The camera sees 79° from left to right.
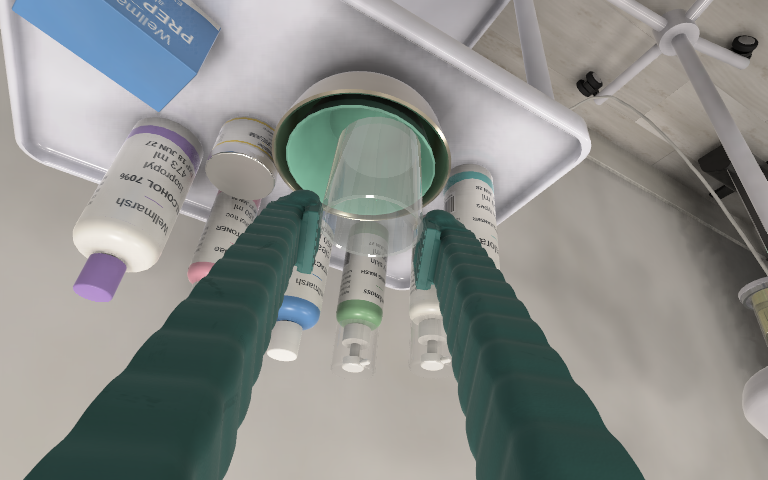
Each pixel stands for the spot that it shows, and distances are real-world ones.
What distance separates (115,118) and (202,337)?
1.350 ft

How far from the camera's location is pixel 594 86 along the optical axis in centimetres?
126.7

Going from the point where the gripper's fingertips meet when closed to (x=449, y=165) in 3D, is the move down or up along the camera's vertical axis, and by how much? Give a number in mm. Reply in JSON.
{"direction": "up", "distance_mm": 58}

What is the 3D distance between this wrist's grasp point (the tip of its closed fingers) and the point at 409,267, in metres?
0.306

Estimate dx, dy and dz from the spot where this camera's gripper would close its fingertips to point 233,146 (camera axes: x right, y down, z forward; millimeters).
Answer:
(-118, -78, 92)

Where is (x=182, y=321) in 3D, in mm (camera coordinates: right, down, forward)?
(-50, 20, 117)

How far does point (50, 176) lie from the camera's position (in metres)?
0.577

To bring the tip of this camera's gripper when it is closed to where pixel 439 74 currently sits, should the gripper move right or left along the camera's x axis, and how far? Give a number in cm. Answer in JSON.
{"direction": "right", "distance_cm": 5.4}

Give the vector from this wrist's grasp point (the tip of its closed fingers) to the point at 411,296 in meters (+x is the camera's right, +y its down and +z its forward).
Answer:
(0.037, 0.057, 0.162)

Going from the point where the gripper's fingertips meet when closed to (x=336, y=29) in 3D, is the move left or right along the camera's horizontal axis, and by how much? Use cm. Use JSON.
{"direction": "left", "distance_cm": 2.6}

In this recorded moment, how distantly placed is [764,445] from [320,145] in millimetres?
1278

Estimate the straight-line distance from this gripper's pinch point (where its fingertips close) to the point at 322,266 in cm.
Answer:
17.7

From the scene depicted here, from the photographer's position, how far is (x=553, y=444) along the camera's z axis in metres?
0.090

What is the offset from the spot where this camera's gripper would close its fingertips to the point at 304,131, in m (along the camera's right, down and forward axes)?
(-0.055, -0.088, 0.080)

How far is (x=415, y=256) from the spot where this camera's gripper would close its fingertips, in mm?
33

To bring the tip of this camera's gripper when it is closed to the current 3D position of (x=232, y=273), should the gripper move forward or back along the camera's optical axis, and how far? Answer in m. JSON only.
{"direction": "back", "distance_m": 0.148}

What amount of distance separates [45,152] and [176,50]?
0.867 feet

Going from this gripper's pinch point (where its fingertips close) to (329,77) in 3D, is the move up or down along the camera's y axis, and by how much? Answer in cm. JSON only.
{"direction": "up", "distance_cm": 12.0}

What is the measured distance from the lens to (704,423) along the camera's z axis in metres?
1.005

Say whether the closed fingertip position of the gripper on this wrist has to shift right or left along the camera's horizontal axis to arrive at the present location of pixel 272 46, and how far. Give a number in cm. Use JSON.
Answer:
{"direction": "left", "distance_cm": 7.7}
